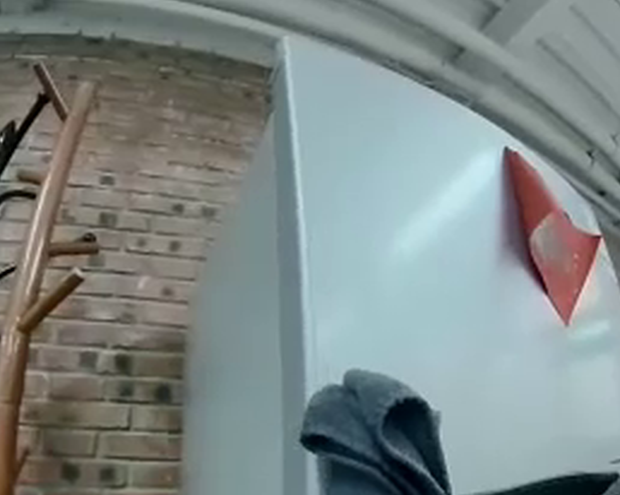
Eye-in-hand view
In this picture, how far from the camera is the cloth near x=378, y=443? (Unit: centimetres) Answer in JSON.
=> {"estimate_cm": 11.4}
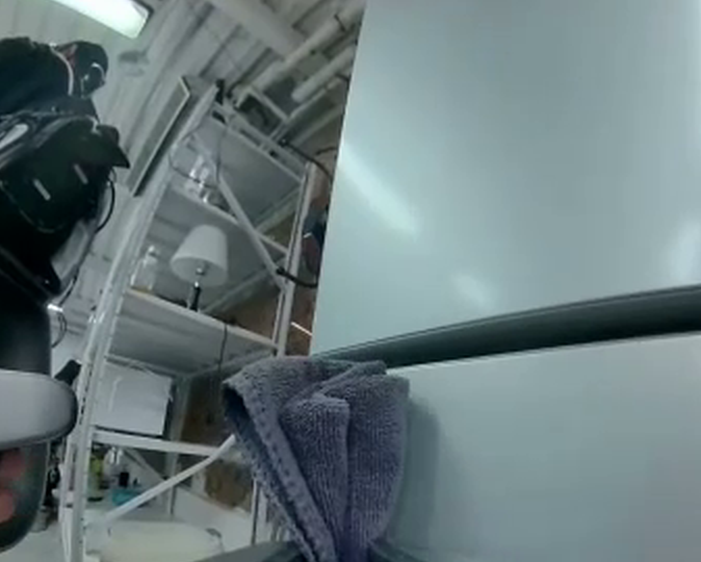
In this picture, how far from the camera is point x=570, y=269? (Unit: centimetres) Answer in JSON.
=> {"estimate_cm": 9.7}
